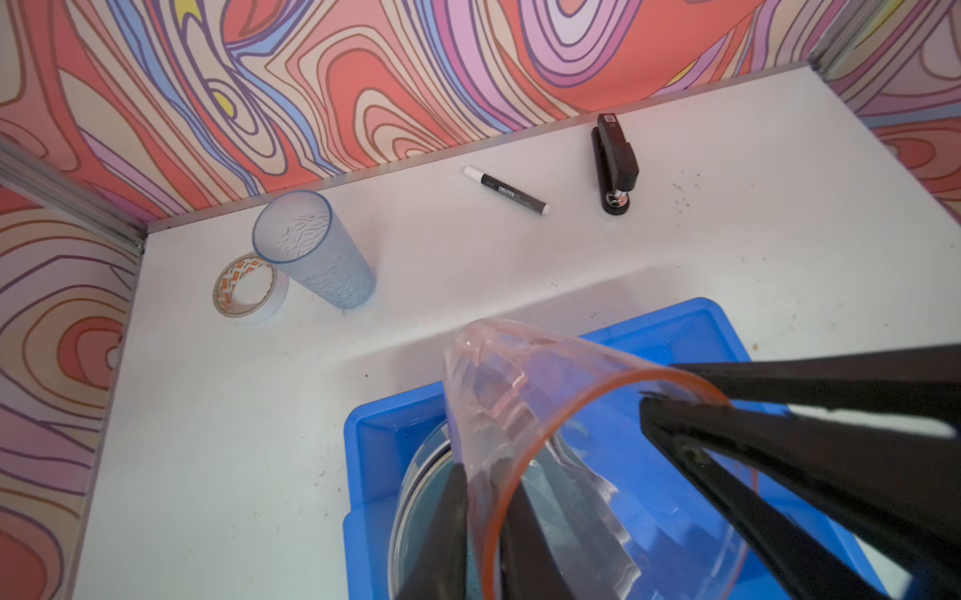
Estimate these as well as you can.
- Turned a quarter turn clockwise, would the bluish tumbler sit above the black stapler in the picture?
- yes
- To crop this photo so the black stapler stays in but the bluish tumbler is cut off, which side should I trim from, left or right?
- left
